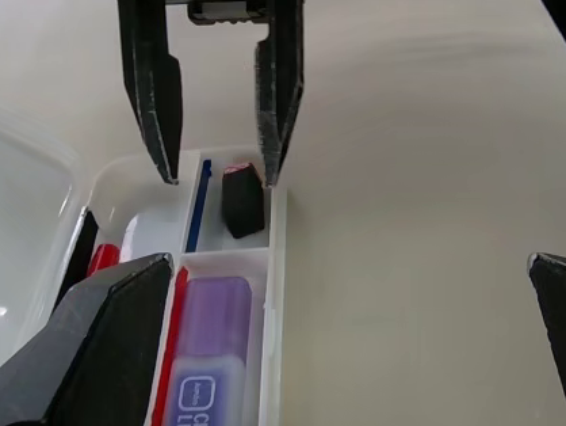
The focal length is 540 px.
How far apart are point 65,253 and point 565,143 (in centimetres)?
22.7

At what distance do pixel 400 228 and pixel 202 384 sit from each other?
0.333 ft

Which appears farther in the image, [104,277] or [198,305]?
[198,305]

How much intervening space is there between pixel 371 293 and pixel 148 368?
0.411ft

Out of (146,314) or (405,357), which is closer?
(146,314)

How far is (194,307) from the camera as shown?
0.198 meters

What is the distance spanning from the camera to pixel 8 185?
0.229 meters

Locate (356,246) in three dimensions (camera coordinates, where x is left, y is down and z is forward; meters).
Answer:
(-0.030, 0.014, 0.220)

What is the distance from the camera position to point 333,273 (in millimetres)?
213

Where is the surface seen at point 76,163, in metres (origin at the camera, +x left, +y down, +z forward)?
(0.101, -0.024, 0.269)

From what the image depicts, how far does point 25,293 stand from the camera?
0.701 feet

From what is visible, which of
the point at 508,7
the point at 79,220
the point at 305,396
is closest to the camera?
the point at 305,396

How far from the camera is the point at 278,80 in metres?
0.192

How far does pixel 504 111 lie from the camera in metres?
0.261

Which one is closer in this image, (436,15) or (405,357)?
(405,357)

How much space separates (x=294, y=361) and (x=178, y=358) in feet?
0.135

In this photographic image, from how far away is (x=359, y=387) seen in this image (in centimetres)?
18.0

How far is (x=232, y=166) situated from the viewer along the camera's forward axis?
0.259 metres

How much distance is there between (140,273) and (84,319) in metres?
0.019

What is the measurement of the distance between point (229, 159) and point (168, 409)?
0.128 m

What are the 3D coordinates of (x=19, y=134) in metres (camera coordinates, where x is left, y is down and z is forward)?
(0.116, -0.034, 0.242)

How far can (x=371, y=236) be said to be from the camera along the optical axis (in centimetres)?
22.2

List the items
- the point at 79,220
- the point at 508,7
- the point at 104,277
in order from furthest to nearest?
the point at 508,7, the point at 79,220, the point at 104,277
